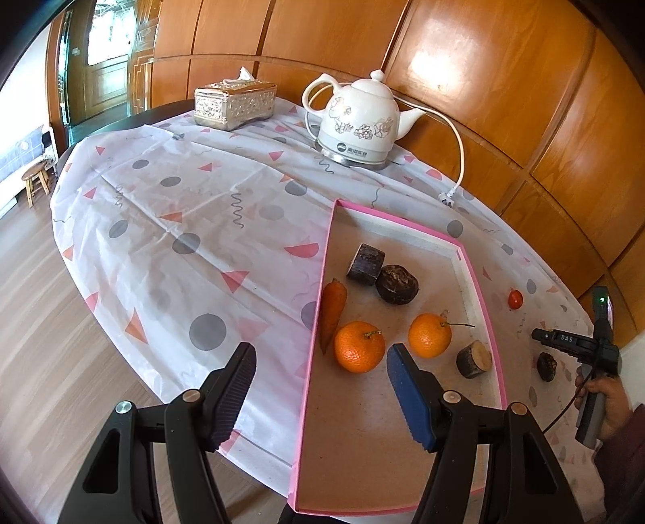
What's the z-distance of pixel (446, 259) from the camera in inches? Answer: 12.4
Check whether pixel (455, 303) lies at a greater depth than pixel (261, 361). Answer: Yep.
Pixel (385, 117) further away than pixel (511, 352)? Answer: Yep.
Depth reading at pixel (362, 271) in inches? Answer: 8.9
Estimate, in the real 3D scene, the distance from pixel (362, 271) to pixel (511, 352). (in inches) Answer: 9.8
